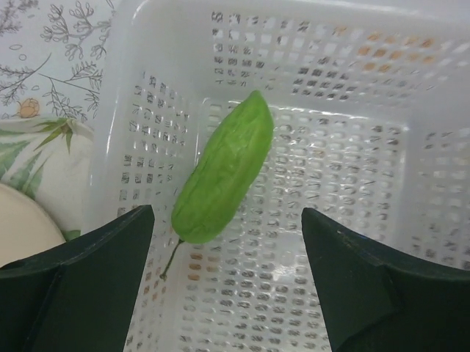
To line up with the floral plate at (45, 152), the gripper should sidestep left.
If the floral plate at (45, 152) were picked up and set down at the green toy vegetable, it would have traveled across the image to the right.
